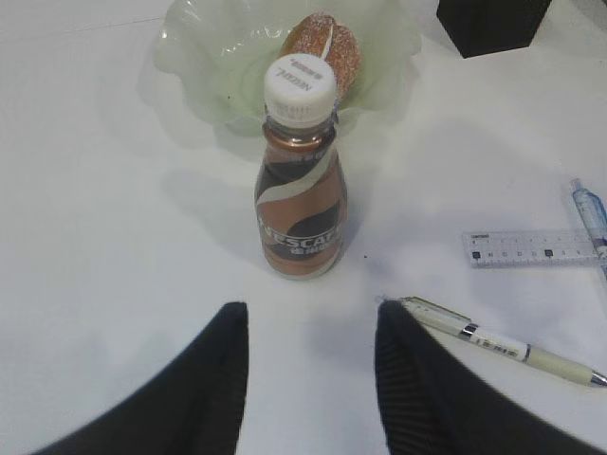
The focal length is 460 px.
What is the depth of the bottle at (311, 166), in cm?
25.0
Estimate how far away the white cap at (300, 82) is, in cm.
20.8
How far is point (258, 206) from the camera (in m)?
0.274
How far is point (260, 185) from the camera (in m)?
0.263
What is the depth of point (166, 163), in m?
0.388
